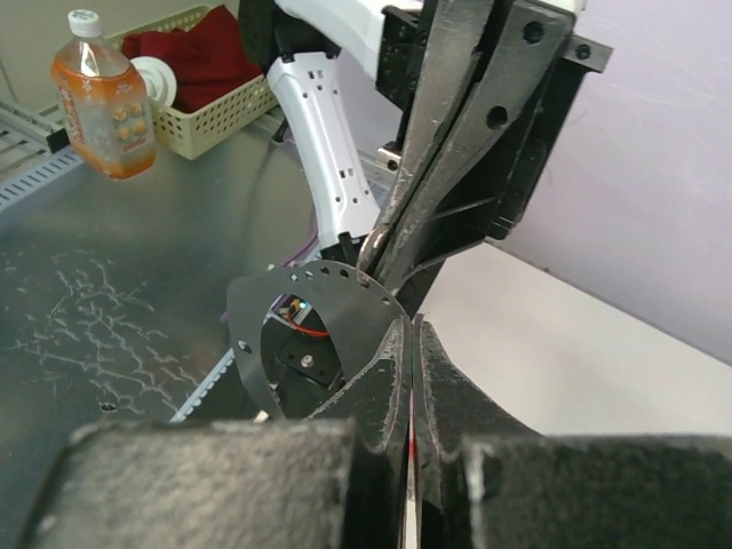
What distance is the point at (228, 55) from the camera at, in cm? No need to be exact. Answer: 83
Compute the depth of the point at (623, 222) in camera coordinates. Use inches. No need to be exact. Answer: 28
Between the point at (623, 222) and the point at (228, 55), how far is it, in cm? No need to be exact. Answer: 68
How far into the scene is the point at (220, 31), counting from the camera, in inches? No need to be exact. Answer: 33
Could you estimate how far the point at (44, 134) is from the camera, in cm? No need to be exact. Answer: 70
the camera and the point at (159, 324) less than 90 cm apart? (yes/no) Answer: yes
